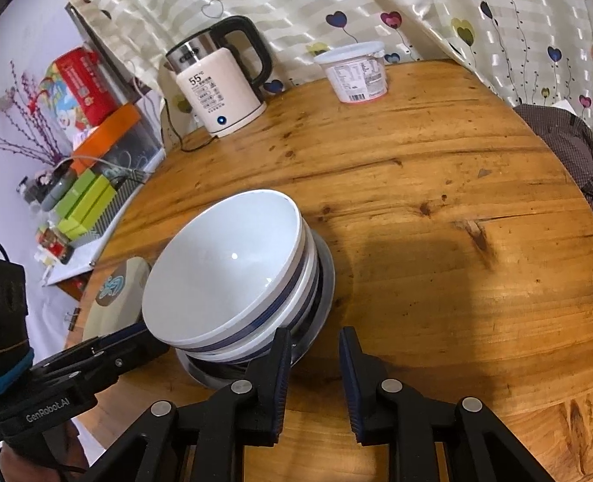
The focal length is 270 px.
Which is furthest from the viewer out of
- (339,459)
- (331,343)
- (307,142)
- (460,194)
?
(307,142)

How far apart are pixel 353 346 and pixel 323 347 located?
74 millimetres

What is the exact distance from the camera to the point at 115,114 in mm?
602

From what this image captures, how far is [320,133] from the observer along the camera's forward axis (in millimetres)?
356

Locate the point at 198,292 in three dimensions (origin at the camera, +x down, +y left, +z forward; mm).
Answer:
(34, 69, 174)

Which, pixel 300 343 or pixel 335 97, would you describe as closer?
pixel 300 343

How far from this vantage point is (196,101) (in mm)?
476

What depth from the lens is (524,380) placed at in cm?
9.4

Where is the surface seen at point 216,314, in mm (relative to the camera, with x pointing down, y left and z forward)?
(48, 55, 168)

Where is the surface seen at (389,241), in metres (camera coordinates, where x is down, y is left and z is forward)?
(0.000, -0.072, 0.198)

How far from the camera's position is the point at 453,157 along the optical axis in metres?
0.227

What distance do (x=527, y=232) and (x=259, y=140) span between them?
403 mm

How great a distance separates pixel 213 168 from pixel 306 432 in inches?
16.48

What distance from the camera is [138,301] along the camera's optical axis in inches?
9.97

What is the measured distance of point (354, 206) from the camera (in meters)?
0.237

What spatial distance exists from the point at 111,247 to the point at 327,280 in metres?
0.514

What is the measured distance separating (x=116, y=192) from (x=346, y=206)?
0.688m

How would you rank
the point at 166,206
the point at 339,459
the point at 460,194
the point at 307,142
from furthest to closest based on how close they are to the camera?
the point at 166,206 → the point at 307,142 → the point at 460,194 → the point at 339,459

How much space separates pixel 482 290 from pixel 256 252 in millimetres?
155

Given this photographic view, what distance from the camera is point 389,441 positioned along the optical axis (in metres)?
0.059

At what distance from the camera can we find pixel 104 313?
275 mm

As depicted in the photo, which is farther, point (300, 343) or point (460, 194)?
point (460, 194)

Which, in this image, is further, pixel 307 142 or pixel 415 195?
pixel 307 142
